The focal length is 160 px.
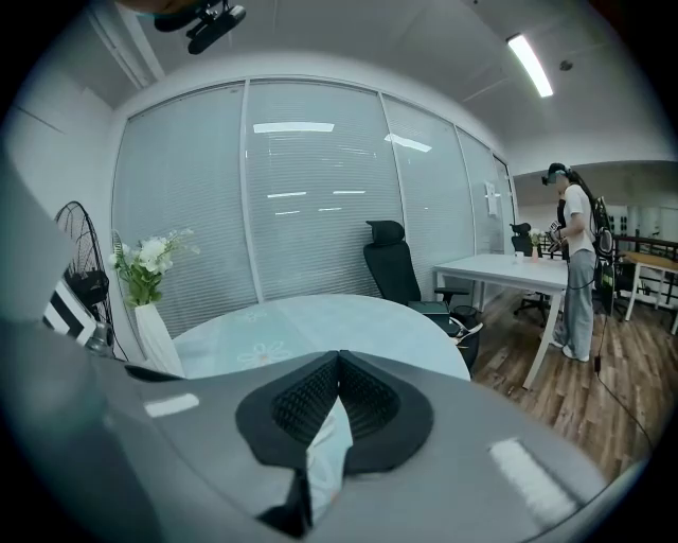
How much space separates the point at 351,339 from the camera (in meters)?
0.45

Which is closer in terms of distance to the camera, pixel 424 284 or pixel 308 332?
pixel 308 332

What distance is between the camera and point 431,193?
1223mm

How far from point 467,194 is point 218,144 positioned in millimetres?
2306

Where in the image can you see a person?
[577,266]

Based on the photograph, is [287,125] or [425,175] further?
[425,175]

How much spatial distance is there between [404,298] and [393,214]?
0.61 m

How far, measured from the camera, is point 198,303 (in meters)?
0.78

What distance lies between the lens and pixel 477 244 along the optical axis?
5.104 feet

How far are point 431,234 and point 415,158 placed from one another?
0.68 metres

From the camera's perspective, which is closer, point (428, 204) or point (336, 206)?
point (336, 206)

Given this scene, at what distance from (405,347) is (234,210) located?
3.402ft

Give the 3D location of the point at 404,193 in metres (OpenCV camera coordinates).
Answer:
(0.510, -0.609, 1.127)

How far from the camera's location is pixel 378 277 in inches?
34.16

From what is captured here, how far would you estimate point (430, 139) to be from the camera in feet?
3.86

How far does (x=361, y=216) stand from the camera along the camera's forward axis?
40.97 inches

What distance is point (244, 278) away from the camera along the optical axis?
2.830ft

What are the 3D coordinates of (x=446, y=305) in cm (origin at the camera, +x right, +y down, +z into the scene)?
(64.4, 20.4, 84.4)
